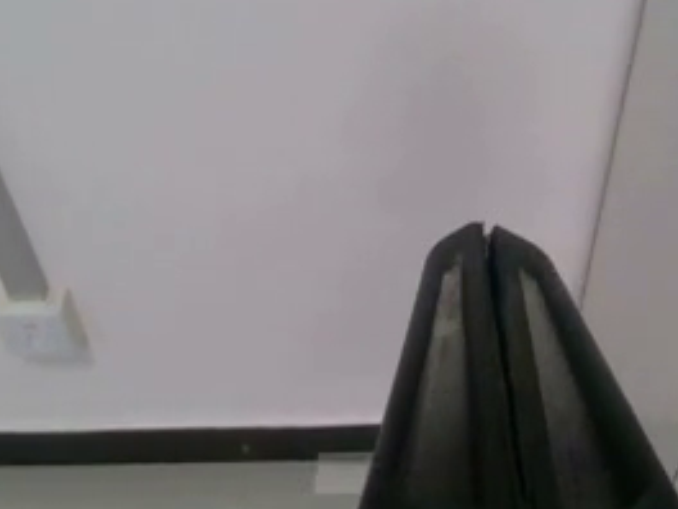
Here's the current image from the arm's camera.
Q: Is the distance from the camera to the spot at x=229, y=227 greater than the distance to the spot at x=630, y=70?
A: yep
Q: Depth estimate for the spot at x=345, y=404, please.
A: 33.9 inches
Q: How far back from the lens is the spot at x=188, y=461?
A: 36.1 inches
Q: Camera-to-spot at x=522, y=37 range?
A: 22.7 inches
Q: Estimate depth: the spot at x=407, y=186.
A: 26.3 inches
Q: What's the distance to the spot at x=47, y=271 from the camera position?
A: 29.2 inches
